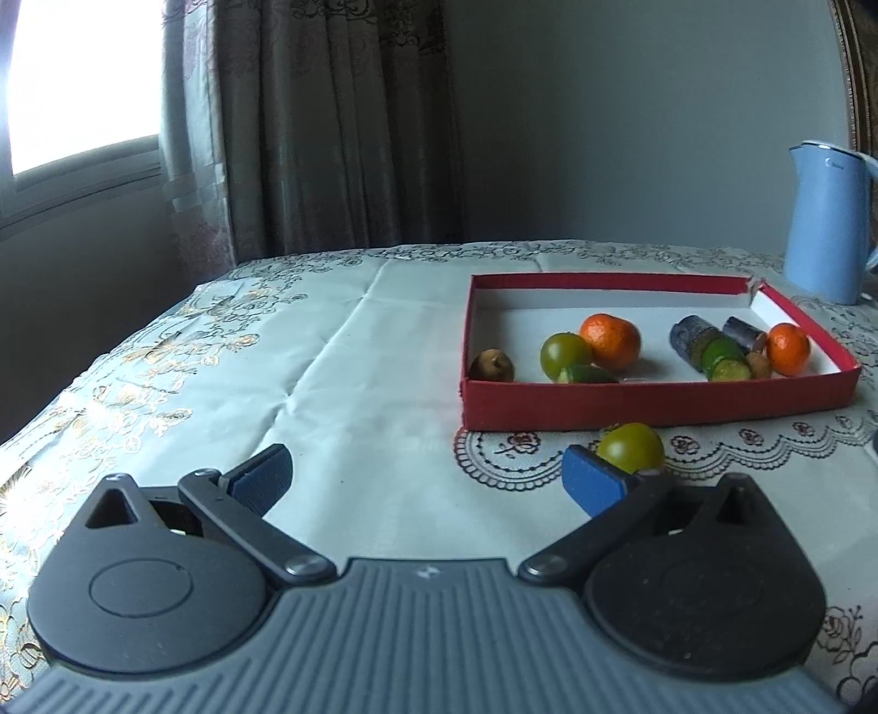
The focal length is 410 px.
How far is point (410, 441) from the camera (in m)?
0.23
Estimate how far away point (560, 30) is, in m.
0.91
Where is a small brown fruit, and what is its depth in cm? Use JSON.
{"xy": [492, 365], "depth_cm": 24.8}
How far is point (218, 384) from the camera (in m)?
0.30
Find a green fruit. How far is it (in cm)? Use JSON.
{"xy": [562, 350], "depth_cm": 25.0}
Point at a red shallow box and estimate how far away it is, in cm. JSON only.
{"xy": [513, 311], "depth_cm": 37.7}
